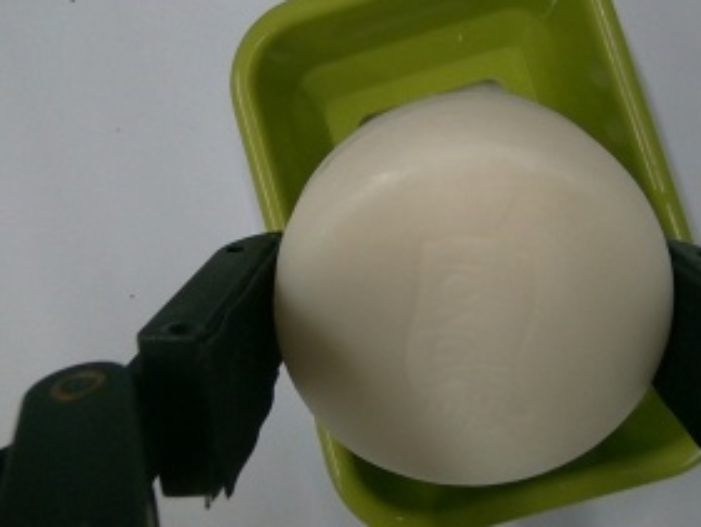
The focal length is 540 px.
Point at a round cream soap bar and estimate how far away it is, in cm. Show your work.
Pixel: (472, 300)
Edges: (332, 432), (609, 154)
Size in the image = sqrt((609 - 332)**2 + (432 - 154)**2) = 392 px
Physical size ~ 5.8 cm
Depth = focal length * physical size / size in the image = 540 * 5.8 / 392 = 8.0 cm
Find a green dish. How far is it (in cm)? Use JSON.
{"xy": [492, 13], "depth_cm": 14.1}
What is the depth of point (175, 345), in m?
0.06
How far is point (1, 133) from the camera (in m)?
0.17
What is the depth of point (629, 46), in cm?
15.8
